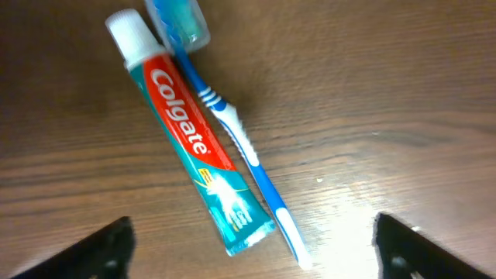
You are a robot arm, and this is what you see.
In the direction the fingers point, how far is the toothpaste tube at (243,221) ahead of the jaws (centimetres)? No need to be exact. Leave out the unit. 4
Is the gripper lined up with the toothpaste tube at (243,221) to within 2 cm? no
